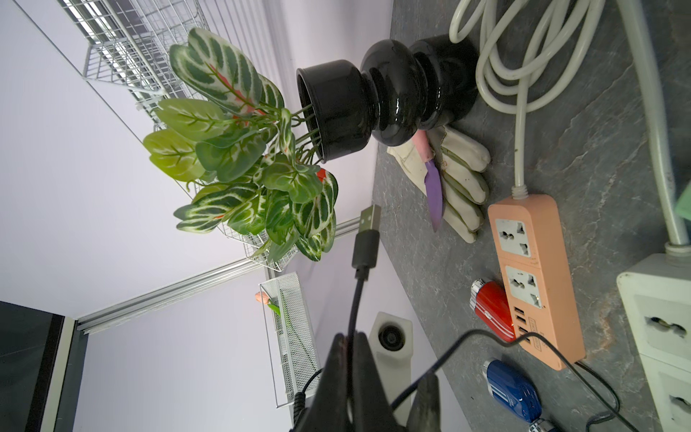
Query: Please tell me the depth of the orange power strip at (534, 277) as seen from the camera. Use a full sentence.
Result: In this image, the depth of the orange power strip at (534, 277) is roughly 0.228 m.
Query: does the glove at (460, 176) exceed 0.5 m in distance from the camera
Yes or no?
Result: No.
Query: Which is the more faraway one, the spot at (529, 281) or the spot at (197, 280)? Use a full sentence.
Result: Between the spot at (529, 281) and the spot at (197, 280), the one lying at greater depth is the spot at (197, 280).
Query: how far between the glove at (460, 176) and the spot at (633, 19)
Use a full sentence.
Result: From the glove at (460, 176) to the spot at (633, 19) it is 0.192 m.
